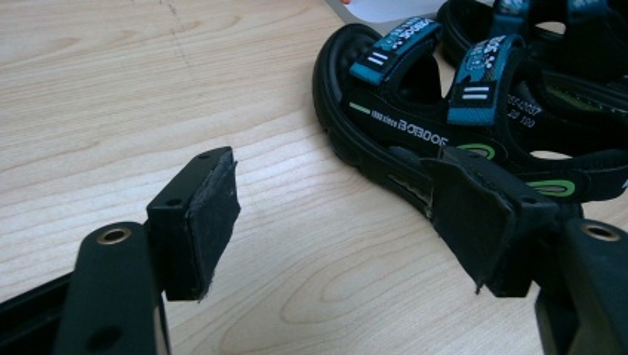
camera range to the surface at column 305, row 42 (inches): 10.3
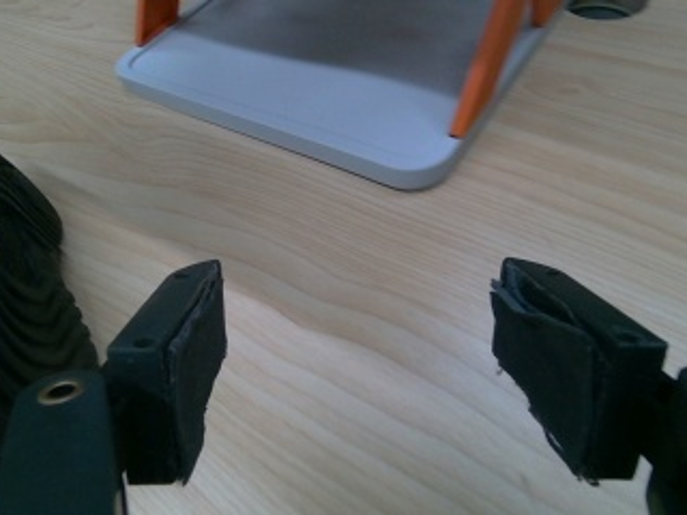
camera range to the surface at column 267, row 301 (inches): 7.9
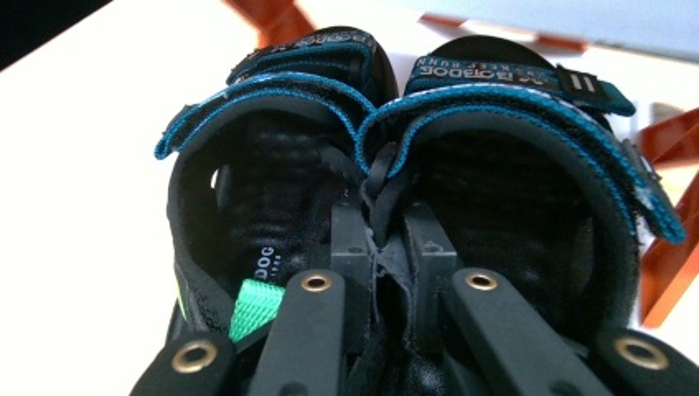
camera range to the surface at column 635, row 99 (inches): 11.0
